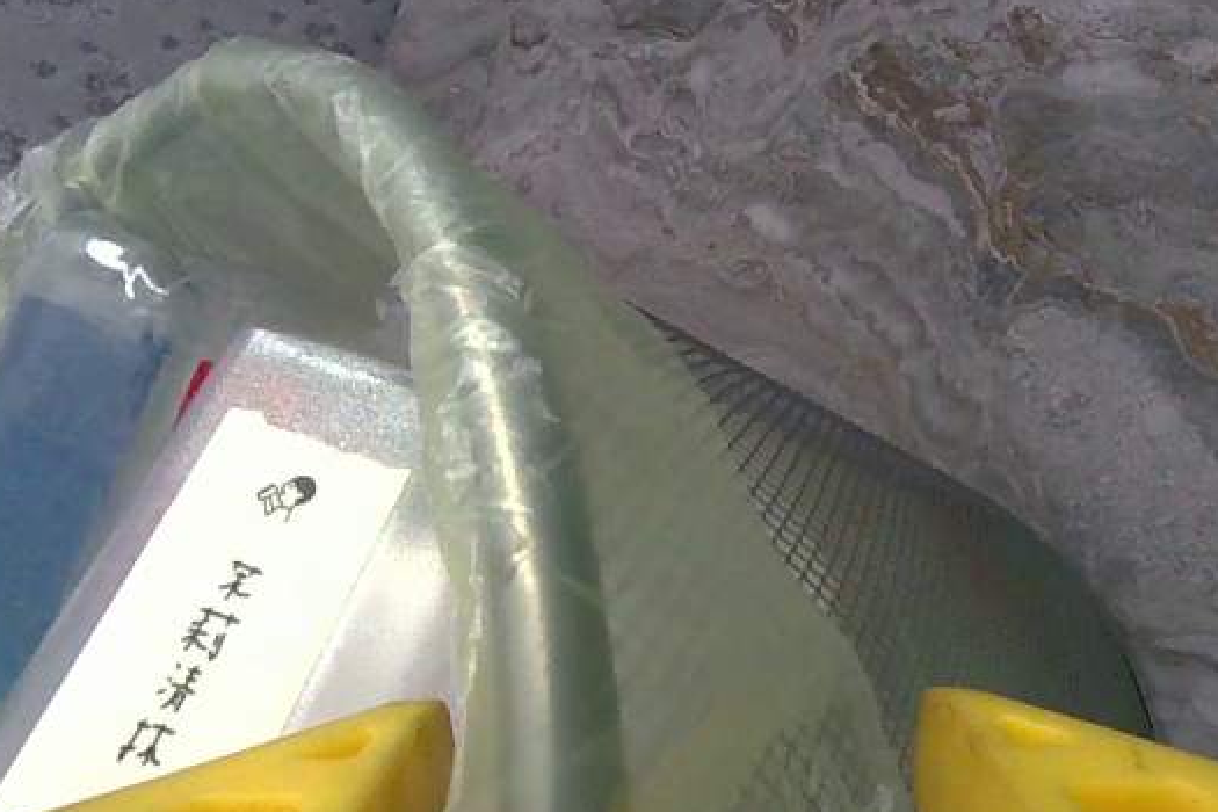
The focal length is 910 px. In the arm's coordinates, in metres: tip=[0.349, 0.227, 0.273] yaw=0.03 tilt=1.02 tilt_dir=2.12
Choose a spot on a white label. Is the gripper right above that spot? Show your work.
White label: pixel (209, 604)
Where the gripper would land: (686, 738)
Offset right in the image ≈ -0.071 m
Offset up in the image ≈ 0.020 m
Image right, in the arm's axes = (cos(yaw), sin(yaw)) = (cos(0.03), sin(0.03)) = (1.000, 0.030)
Image up, in the arm's axes = (-sin(yaw), cos(yaw)) = (-0.030, 1.000)
Move = offset right × image right + offset up × image up = -0.071 × (1.000, 0.030) + 0.020 × (-0.030, 1.000) = (-0.072, 0.018) m
Target = tip + move = (0.349, 0.227) + (-0.072, 0.018) = (0.277, 0.245) m
Length of the move = √((-0.072)² + 0.018²) = 0.074 m
Lined up (within 0.02 m)? 0.074 ≥ 0.02, so no
